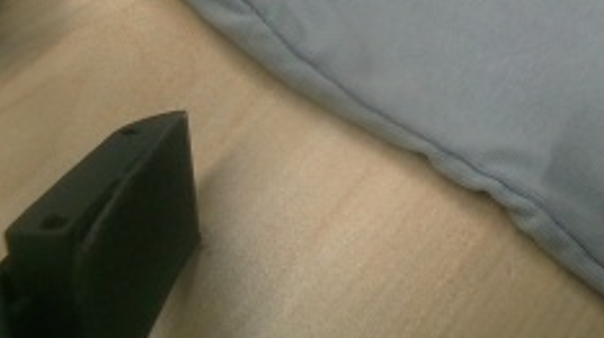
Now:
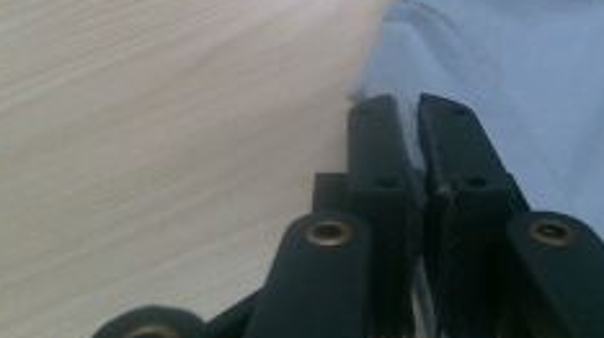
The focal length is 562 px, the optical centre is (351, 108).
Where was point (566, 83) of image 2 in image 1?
out of view
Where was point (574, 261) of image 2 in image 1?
on the gripper
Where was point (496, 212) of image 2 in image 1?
on the gripper
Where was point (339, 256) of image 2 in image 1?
on the gripper
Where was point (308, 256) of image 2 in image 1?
on the gripper
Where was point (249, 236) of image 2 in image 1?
out of view
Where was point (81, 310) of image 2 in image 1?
out of view
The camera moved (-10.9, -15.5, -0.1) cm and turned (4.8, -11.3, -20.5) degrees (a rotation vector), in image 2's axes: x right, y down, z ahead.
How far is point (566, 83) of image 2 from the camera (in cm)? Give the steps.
Match in image 1: out of view, so can't triangulate
Estimated depth ≈ 23.0 cm
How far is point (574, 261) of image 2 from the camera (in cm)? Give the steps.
Match in image 1: it moves with the camera, so can't triangulate
Estimated depth ≈ 6.5 cm
